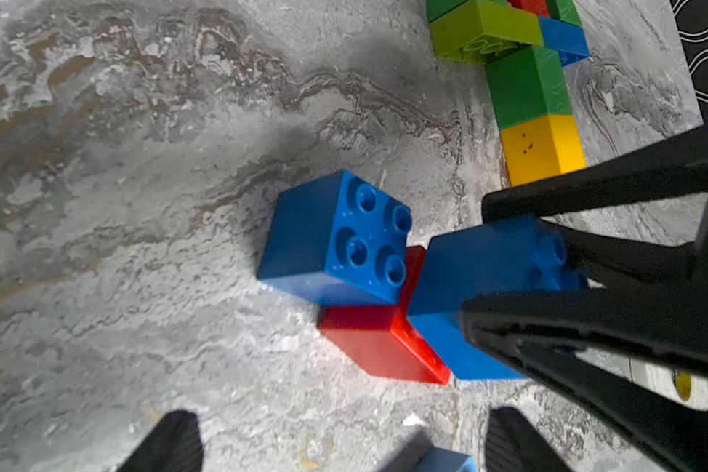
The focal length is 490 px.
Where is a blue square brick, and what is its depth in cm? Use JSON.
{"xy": [337, 238], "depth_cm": 14.7}
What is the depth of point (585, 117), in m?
0.382
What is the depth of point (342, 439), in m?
0.176
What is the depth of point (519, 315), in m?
0.118
